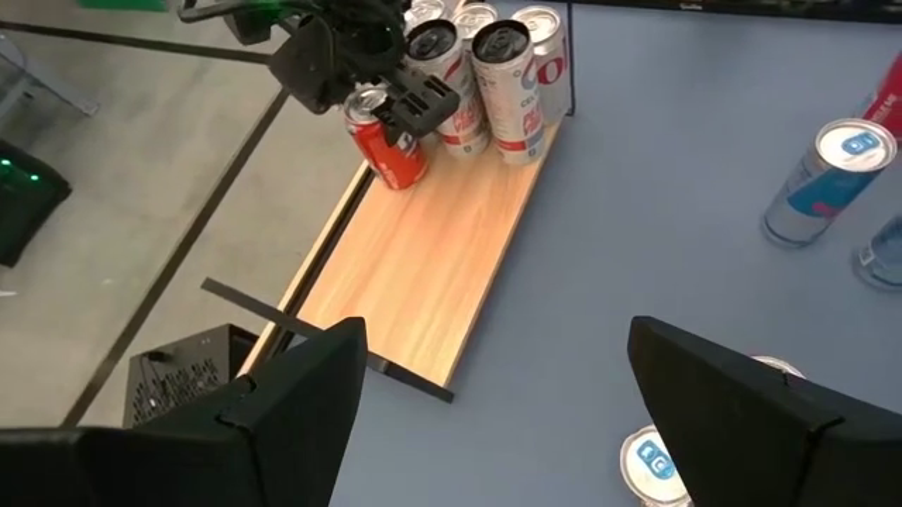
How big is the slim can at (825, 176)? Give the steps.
Actual size: about 13.6 cm
Edges: (767, 237), (876, 124)
Size in pixels = sqrt((876 - 767)^2 + (237 - 124)^2) = 157 px
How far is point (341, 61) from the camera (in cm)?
37.0
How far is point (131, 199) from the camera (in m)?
2.03
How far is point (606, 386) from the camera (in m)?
0.45
